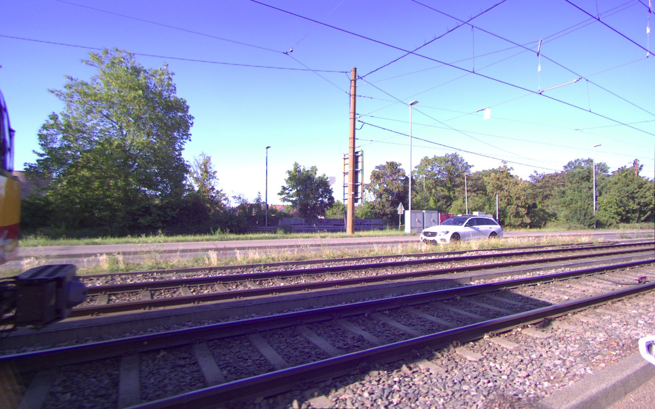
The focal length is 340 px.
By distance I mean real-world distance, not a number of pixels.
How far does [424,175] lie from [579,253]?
52.7 m

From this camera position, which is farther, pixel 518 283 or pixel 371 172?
pixel 371 172

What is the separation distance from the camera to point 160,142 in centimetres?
2597

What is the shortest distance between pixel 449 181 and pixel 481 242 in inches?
2037

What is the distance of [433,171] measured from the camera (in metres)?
58.7

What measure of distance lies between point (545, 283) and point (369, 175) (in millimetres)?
42172

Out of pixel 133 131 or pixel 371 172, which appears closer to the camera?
pixel 133 131

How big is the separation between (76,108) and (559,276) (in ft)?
100

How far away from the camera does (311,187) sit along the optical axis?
121ft

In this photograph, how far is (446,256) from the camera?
10784mm

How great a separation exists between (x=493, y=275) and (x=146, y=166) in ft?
81.0

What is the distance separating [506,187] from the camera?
47354 millimetres

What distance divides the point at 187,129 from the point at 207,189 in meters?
13.7

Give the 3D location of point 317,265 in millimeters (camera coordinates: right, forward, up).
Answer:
(-306, 8302, -1397)

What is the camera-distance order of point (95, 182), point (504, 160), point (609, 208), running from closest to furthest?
point (95, 182), point (609, 208), point (504, 160)

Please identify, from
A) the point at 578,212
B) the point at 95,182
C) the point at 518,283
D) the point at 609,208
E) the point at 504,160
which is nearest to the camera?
the point at 518,283

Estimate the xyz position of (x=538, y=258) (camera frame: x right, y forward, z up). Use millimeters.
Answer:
(6722, 10812, -1582)

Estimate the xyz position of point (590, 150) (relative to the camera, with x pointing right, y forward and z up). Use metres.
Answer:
(27.47, 35.46, 5.70)

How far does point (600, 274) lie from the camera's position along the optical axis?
8.45 meters

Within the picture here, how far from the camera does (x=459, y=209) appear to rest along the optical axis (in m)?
34.3

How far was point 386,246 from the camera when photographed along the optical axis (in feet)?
39.7

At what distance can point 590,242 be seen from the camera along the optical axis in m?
17.3

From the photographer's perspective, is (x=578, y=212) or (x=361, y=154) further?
(x=578, y=212)
